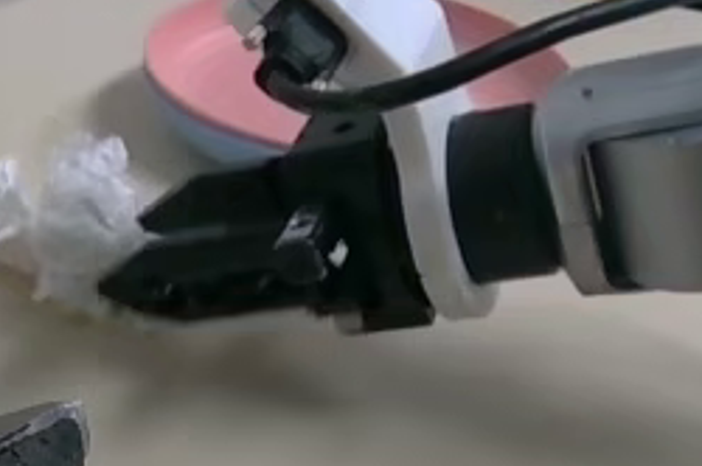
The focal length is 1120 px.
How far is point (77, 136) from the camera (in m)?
0.482
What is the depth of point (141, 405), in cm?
32.7
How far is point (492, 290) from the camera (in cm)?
32.0
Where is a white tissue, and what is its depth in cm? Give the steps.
Pixel: (60, 228)
Edges: (34, 276), (92, 139)
Span in the image = √((92 − 34)² + (276 − 139)²) = 149 px
Actual span ≈ 5.2 cm
Depth = focal length × actual span ÷ span in the image = 1120 × 5.2 ÷ 149 = 39.1 cm
